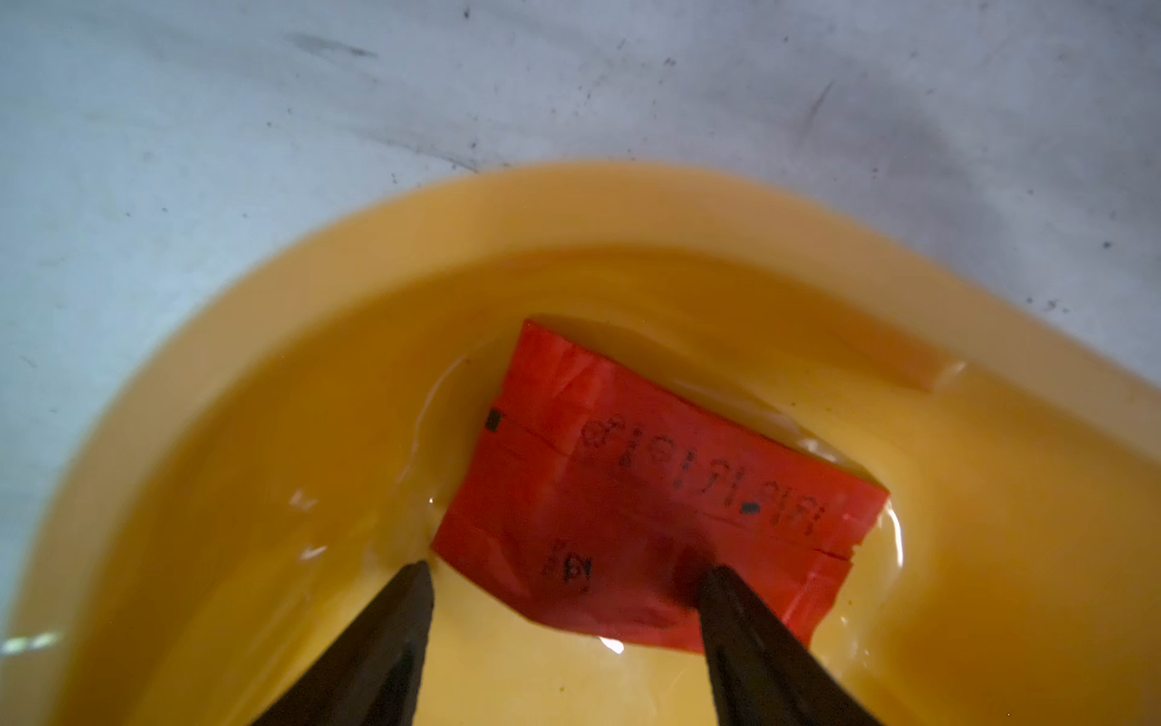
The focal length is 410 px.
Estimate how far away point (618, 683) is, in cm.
11.1
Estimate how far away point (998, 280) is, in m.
0.104
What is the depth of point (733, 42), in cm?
8.9
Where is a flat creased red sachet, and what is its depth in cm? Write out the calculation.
Pixel: (627, 478)
Edges: (599, 636), (707, 411)
Size in pixels = √((707 - 599)² + (636 - 411)²) = 250 px
Actual size ≈ 5.2 cm
Depth = focal length × actual size / size in pixels = 410 × 5.2 / 250 = 8.5 cm
